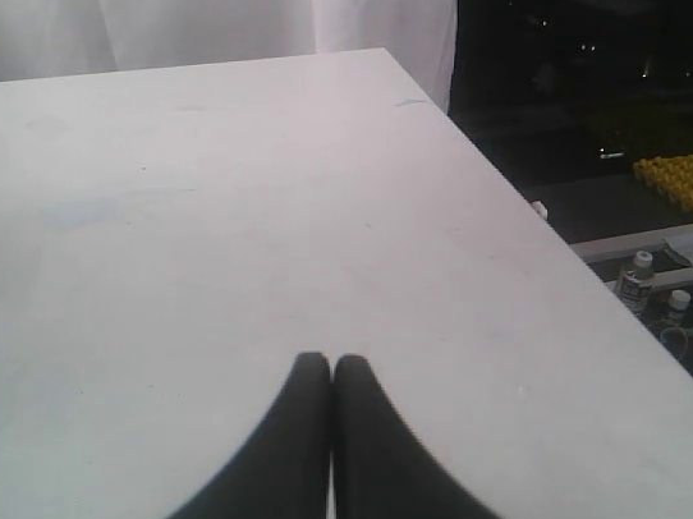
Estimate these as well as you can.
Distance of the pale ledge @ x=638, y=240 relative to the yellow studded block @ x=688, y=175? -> 43.5 centimetres
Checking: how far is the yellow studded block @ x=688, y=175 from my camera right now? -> 172.6 centimetres
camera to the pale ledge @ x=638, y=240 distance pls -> 143.5 centimetres
